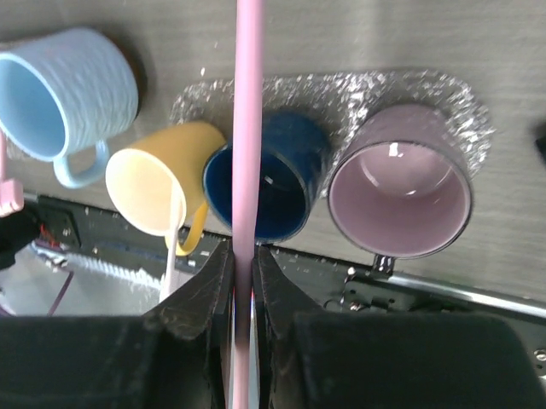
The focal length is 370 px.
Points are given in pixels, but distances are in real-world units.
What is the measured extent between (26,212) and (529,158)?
642 mm

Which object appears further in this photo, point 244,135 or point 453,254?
point 453,254

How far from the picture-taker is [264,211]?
330mm

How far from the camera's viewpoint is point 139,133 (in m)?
0.409

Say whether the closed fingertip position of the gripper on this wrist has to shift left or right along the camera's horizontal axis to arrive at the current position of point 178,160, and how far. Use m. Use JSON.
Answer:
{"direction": "left", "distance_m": 0.063}

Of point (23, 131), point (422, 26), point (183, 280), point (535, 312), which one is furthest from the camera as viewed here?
point (183, 280)

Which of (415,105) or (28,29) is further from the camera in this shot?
(28,29)

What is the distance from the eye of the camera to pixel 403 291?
388 millimetres

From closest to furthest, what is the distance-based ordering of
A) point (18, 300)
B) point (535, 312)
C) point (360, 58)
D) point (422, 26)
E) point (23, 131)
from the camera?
point (422, 26), point (360, 58), point (23, 131), point (535, 312), point (18, 300)

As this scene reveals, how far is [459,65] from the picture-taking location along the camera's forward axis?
26.9cm

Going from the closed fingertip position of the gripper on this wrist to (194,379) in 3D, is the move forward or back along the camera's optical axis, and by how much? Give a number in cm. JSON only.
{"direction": "back", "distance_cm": 10.2}

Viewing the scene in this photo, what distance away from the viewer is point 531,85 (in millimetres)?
262

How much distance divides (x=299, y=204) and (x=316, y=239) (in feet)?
0.308

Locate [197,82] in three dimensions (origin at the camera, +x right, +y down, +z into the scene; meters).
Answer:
(-0.073, -0.117, 0.349)

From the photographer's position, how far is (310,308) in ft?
0.265

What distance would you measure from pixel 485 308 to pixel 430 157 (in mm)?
169

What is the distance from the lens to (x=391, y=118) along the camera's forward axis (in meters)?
0.266

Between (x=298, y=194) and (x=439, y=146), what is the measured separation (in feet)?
0.468

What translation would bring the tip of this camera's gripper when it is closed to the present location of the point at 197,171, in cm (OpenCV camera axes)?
(-5.1, -4.5, 15.5)

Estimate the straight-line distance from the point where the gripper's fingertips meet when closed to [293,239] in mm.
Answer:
266

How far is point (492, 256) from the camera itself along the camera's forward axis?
33.7 centimetres

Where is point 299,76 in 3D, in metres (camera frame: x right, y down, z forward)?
(0.022, -0.108, 0.313)

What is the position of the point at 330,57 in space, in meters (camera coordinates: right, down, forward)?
(0.045, -0.117, 0.297)

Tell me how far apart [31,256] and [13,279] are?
0.139 m

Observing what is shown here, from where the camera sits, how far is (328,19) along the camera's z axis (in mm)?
282

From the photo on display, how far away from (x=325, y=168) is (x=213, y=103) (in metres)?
0.130

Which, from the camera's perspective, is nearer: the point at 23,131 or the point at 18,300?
the point at 23,131
